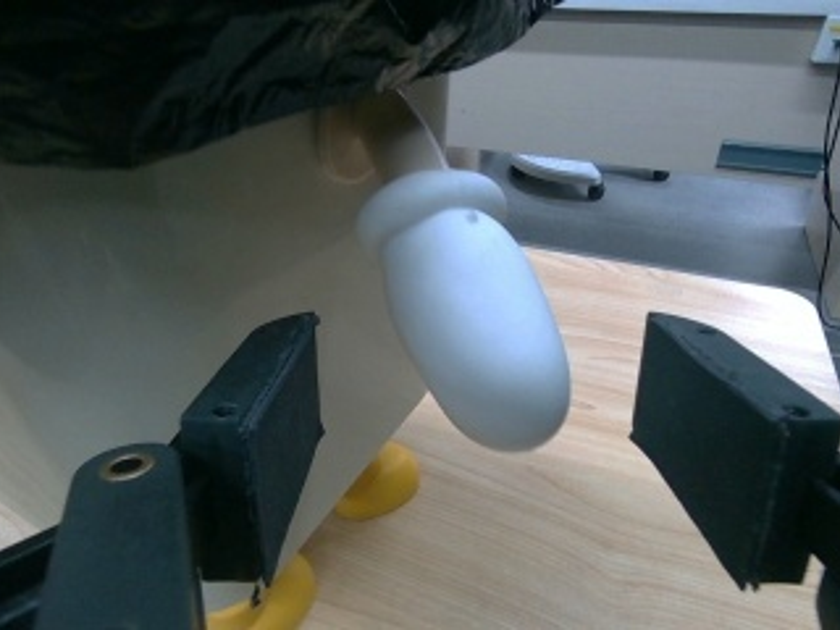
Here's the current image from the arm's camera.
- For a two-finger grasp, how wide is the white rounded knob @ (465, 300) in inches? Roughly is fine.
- ~1 in
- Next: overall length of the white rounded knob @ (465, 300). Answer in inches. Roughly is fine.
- ~2 in
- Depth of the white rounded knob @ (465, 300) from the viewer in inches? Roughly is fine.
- ~4 in
